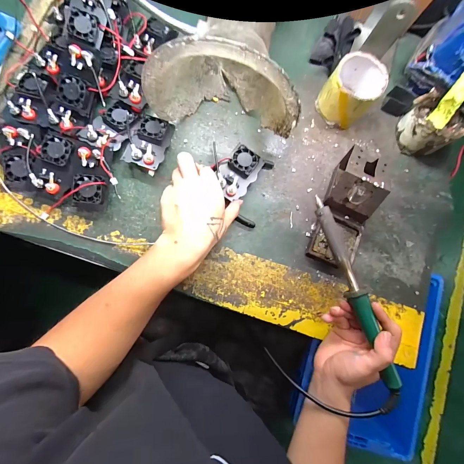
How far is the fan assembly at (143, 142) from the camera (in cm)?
40.8
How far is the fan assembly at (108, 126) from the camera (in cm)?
40.1
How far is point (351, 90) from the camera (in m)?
0.395
